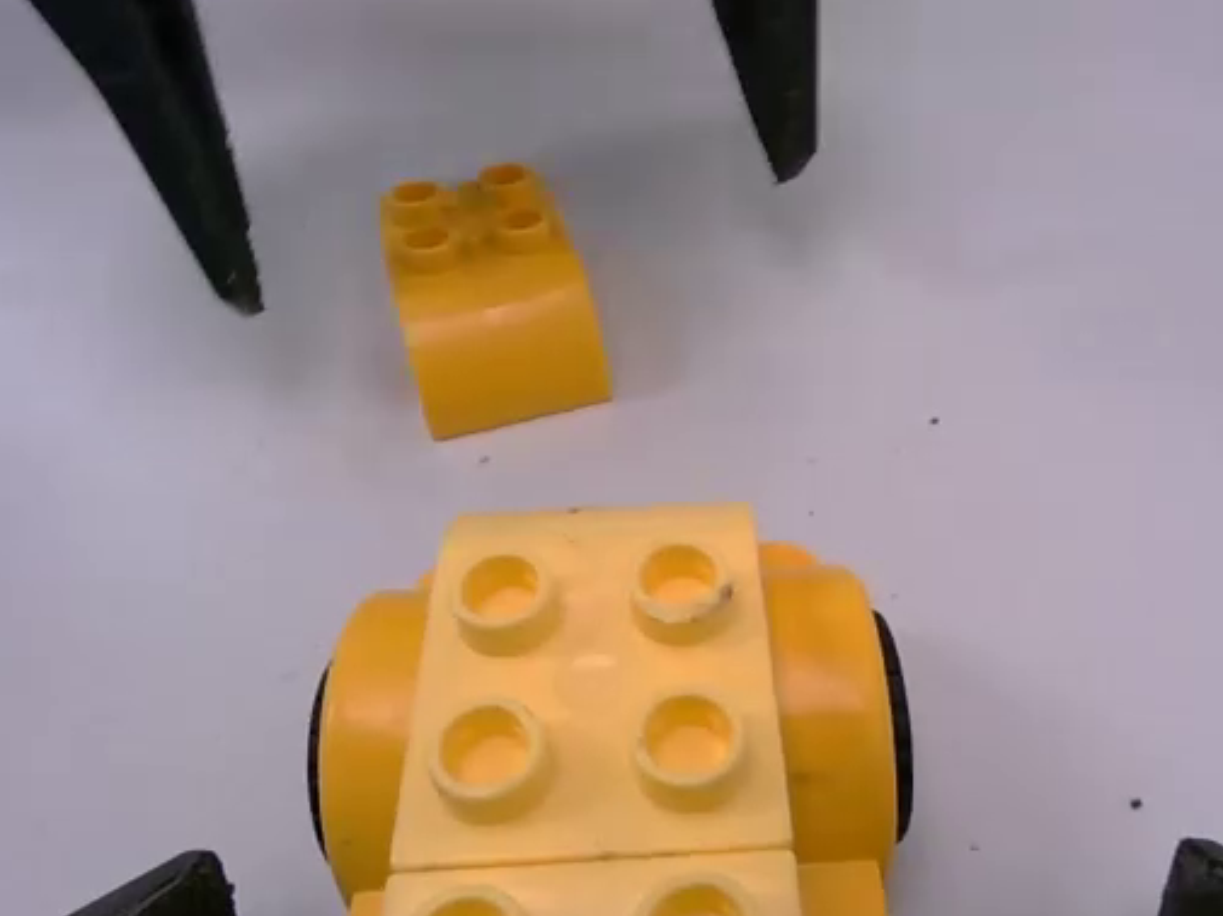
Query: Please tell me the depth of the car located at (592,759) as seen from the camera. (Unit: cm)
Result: Around 8.2 centimetres
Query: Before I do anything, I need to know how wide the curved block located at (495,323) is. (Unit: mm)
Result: Around 32 millimetres
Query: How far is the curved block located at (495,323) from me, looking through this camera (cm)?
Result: Around 15.7 centimetres
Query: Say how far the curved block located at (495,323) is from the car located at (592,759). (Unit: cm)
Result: Around 9.7 centimetres
